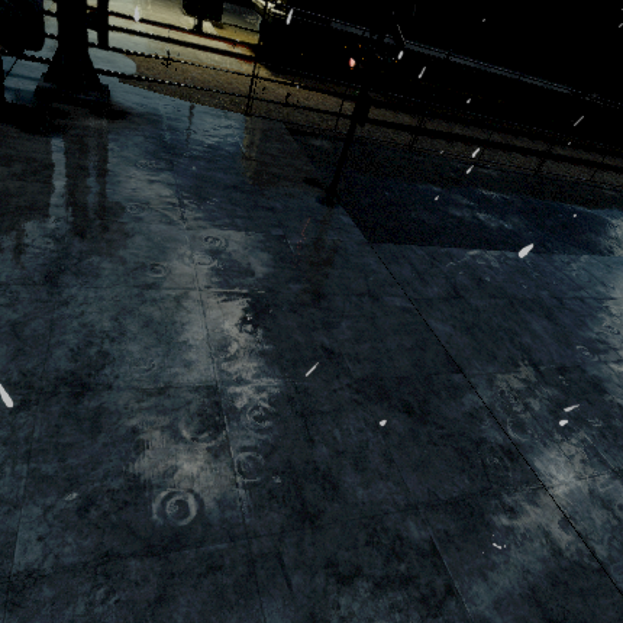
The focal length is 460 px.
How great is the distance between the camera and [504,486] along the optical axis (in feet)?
12.3

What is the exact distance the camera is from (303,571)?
2798mm

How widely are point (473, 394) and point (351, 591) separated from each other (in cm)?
235

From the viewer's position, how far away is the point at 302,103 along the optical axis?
1134cm

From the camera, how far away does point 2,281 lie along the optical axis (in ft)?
13.0

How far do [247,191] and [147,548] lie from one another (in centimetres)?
511

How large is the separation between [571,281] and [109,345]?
679cm

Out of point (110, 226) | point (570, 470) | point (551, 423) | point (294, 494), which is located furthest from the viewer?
point (110, 226)

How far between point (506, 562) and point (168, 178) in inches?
228

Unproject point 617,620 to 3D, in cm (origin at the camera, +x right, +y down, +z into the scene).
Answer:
(202, 204, 311)

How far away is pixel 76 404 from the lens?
3.24 metres

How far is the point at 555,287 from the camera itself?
6.99 m

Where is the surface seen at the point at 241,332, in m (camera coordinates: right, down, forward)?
(-0.66, 0.19, 4.31)

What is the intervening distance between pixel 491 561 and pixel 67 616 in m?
2.60

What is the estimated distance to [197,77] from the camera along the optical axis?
10690 mm

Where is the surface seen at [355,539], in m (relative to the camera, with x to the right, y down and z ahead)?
(0.28, 1.48, 3.05)

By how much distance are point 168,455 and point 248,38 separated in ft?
62.6

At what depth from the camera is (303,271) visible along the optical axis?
5.43 meters

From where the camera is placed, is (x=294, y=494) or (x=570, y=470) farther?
(x=570, y=470)

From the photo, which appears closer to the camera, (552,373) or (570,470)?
(570,470)

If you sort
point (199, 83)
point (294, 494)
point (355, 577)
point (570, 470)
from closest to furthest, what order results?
point (355, 577)
point (294, 494)
point (570, 470)
point (199, 83)

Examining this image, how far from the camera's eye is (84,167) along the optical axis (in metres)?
5.97

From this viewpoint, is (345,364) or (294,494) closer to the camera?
(294,494)
